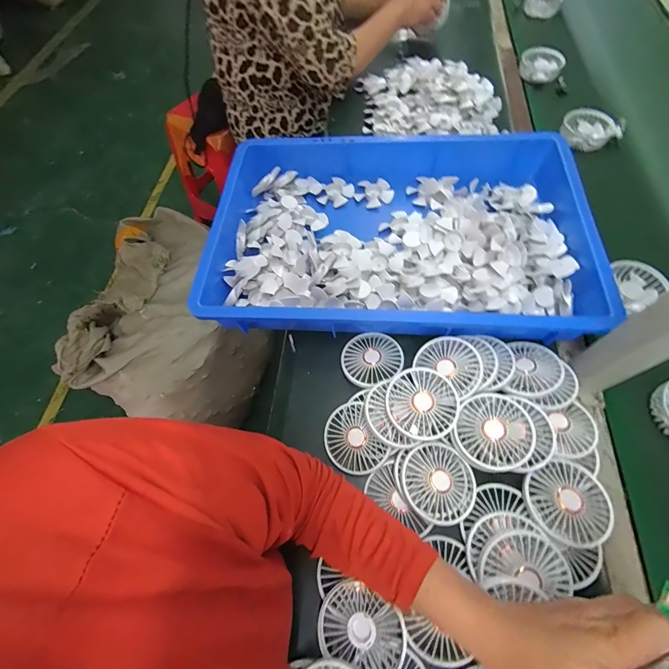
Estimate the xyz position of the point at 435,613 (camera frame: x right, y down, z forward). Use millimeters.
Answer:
(80, 222, 265)

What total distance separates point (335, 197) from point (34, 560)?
2.058 ft

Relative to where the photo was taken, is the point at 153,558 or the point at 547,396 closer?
the point at 153,558

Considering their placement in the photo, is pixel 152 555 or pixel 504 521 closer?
pixel 152 555

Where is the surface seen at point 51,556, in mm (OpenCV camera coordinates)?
(-115, 91, 136)

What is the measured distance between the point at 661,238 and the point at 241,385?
1051 millimetres

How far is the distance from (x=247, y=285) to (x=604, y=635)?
0.520m

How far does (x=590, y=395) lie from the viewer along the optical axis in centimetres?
44.4

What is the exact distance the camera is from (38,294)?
1412mm

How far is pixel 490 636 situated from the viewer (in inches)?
9.50

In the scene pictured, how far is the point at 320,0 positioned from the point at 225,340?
0.824 m

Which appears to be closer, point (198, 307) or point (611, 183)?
point (198, 307)

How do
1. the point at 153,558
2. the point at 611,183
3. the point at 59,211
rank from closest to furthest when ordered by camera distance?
1. the point at 153,558
2. the point at 611,183
3. the point at 59,211

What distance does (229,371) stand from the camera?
1.033m

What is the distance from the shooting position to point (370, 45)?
2.464 ft

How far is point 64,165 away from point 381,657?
2373 mm

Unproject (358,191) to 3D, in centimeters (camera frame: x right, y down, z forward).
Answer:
(4.5, -27.7, 64.3)

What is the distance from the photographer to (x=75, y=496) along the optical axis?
14.7 cm

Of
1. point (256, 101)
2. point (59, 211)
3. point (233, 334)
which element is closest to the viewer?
point (256, 101)

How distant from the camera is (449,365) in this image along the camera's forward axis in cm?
43.6

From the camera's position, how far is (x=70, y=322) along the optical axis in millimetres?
909

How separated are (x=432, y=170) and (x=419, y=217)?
14.1cm

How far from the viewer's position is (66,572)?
136 millimetres
